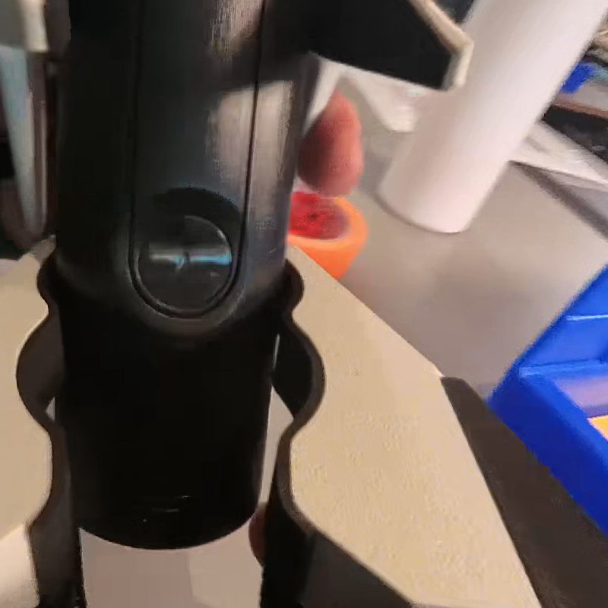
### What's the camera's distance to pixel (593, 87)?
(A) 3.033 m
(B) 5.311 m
(A) 3.033 m

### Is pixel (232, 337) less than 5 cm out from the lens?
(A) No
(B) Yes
(A) No

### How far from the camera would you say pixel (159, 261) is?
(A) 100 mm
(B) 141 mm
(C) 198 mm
(A) 100 mm

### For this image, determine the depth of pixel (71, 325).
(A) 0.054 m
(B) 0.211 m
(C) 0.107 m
(C) 0.107 m

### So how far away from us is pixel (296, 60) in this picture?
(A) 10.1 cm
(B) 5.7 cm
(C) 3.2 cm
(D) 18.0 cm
(A) 10.1 cm

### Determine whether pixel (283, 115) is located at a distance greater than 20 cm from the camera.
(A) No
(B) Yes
(A) No

